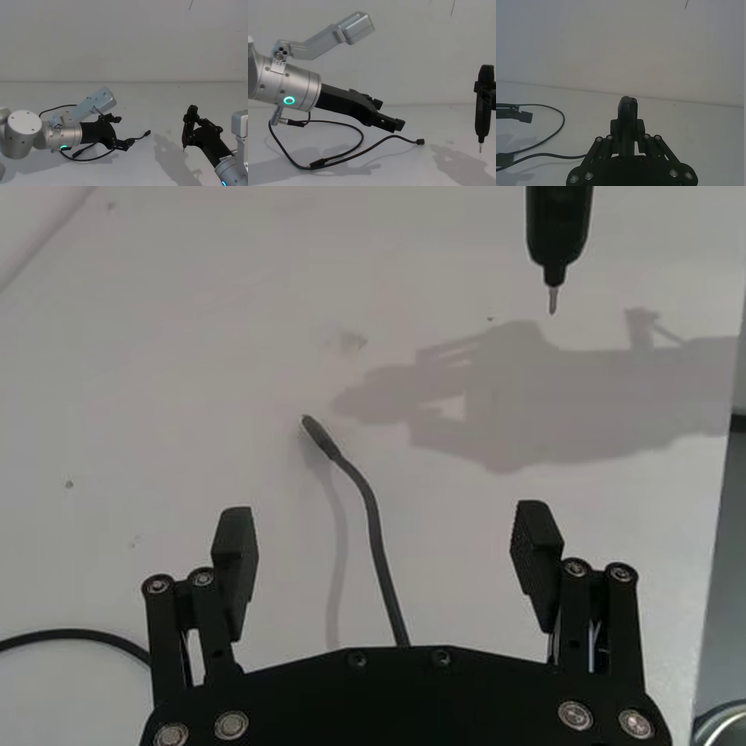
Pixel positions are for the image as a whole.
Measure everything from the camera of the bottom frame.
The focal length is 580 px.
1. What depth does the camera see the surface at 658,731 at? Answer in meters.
Roughly 0.098 m from the viewpoint.
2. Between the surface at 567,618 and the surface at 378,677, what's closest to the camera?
The surface at 378,677, by the look of it.
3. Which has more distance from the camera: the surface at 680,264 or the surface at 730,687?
The surface at 730,687 is more distant.
